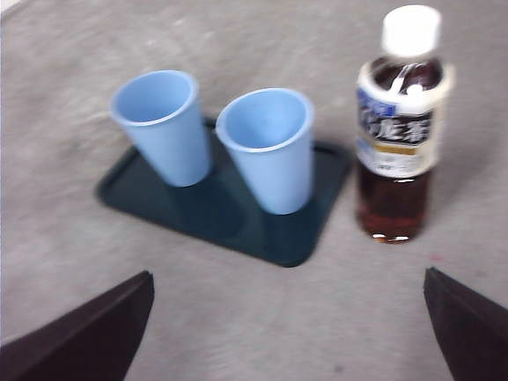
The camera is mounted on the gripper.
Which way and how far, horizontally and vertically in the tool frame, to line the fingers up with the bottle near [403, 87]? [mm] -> It's 70 millimeters right and 41 millimeters up in the gripper's frame.
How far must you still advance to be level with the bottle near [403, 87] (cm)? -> Approx. 14.6 centimeters.
